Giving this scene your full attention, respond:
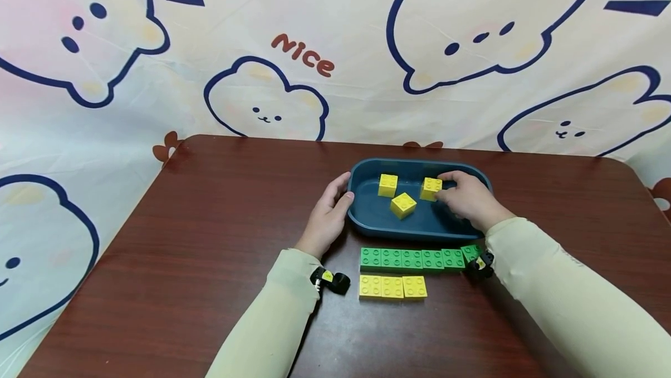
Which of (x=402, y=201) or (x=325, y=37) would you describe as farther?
(x=402, y=201)

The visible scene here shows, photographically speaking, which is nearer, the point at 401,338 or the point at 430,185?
the point at 401,338

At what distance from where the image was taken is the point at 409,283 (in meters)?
0.39

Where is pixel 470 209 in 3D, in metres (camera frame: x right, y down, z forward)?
(0.197, 0.032, 0.384)

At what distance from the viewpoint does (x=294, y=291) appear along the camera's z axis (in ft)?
1.18

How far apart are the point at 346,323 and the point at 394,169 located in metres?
0.32

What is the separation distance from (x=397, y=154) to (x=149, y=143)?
519mm

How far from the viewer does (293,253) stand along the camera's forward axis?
39.2 centimetres

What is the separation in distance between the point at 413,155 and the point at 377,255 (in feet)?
0.96

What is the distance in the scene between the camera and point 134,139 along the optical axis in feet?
1.66

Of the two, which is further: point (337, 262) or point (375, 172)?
point (375, 172)

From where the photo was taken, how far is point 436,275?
43.2 cm

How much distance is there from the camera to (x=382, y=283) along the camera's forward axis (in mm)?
389

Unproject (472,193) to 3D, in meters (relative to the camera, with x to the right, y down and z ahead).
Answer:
(0.206, 0.007, 0.396)

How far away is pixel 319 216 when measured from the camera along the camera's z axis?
419 mm

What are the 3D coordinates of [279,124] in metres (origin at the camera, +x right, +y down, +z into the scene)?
(-0.124, -0.159, 0.596)

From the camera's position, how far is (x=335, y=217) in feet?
1.37

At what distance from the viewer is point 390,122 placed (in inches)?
21.40

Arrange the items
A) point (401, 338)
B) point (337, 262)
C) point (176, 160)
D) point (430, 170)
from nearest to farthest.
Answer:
point (401, 338) → point (337, 262) → point (430, 170) → point (176, 160)

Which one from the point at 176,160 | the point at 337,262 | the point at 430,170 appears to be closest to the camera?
the point at 337,262

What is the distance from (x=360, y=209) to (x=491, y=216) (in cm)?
21.9

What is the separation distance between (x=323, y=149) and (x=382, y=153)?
0.461 feet

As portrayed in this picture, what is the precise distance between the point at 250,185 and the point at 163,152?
0.22m
